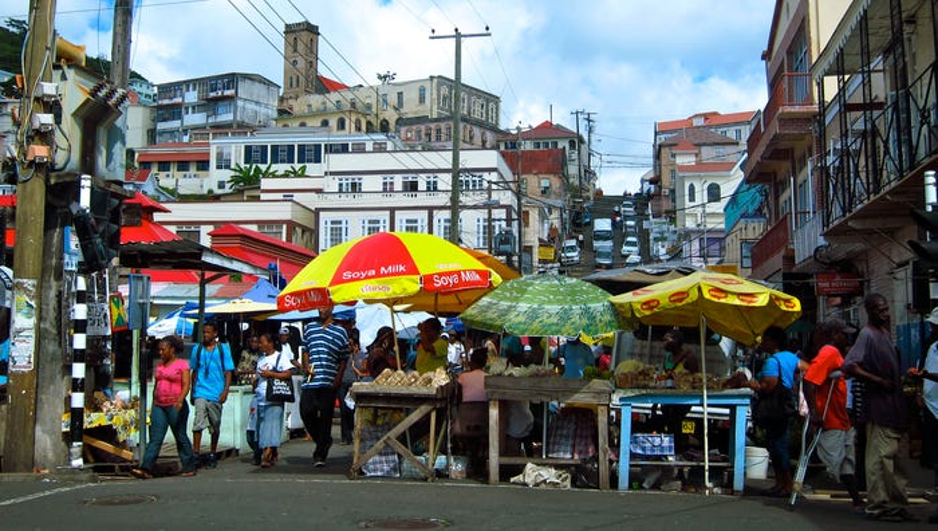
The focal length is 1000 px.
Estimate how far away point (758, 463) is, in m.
11.977
